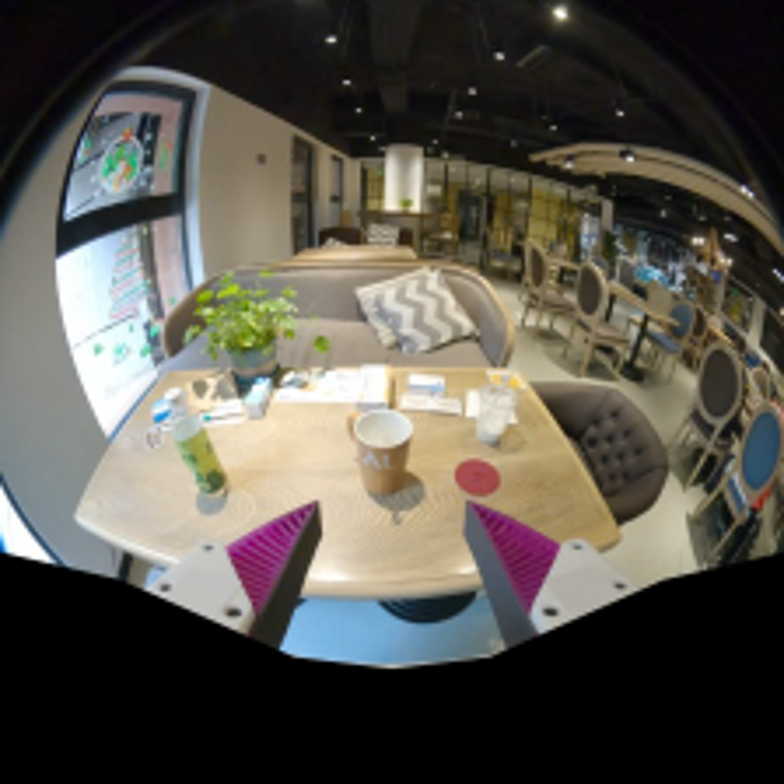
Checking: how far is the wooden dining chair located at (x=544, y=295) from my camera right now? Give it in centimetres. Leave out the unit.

276.7

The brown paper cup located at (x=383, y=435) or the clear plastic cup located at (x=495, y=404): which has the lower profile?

clear plastic cup

